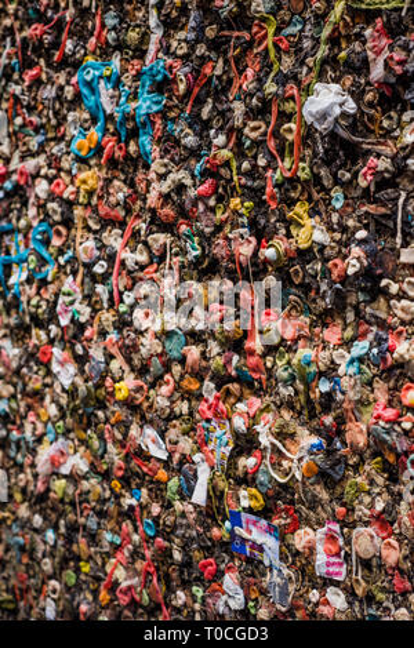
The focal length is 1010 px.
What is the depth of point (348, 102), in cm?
93.0
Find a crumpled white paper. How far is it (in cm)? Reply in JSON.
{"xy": [327, 106], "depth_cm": 93.8}
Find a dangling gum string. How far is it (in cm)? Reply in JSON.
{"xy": [254, 341], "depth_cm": 104.6}
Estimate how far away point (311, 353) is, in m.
0.991
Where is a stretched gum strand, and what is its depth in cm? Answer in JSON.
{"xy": [297, 137], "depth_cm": 97.7}
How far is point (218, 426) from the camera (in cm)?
108.8
